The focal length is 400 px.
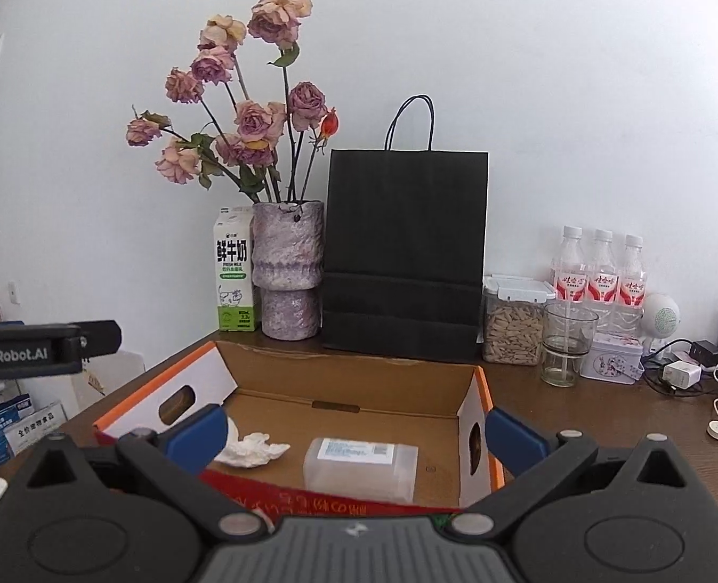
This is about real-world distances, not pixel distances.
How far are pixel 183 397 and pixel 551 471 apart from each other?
40.7 centimetres

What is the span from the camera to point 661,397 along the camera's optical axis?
0.454 metres

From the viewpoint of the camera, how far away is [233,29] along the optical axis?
488 millimetres

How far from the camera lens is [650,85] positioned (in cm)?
50.9

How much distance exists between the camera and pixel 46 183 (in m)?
0.939

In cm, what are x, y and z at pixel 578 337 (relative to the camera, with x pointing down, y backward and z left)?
(6.1, -49.7, -31.0)

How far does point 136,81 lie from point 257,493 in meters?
0.987

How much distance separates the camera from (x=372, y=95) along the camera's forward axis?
25.91 inches

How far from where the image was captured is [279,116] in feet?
1.728

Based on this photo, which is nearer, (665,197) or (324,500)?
(324,500)

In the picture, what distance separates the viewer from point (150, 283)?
2.897ft

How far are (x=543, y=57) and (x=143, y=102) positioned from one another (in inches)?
34.55

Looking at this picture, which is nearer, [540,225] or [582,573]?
[582,573]

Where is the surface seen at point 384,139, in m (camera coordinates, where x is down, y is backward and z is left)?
(-0.271, -0.670, -0.044)

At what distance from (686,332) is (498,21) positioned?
688 mm

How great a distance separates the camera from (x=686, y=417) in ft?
1.286

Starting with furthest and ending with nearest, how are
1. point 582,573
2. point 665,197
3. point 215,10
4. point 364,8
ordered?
point 215,10, point 364,8, point 665,197, point 582,573

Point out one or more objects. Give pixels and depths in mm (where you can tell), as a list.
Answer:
- red printed packet [315,502]: 227 mm
- desk [597,409]: 443 mm
- box [357,382]: 450 mm
- clear plastic pack [361,468]
- crumpled tissue [253,450]: 340 mm
